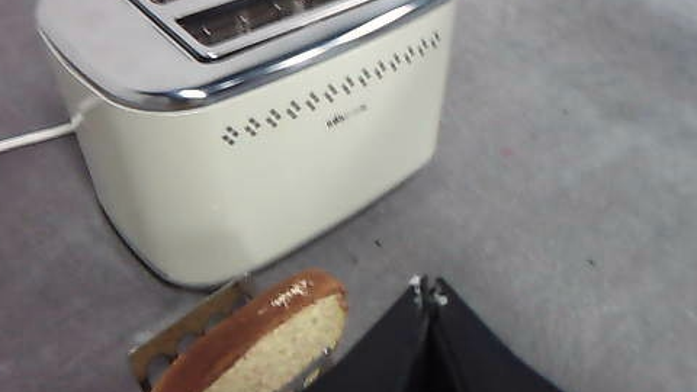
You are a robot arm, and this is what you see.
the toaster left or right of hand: Left.
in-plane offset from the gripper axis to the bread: 7.0 centimetres left, 9.9 centimetres down.
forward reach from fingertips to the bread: 12.4 centimetres.
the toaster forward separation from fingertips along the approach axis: 22.9 centimetres.
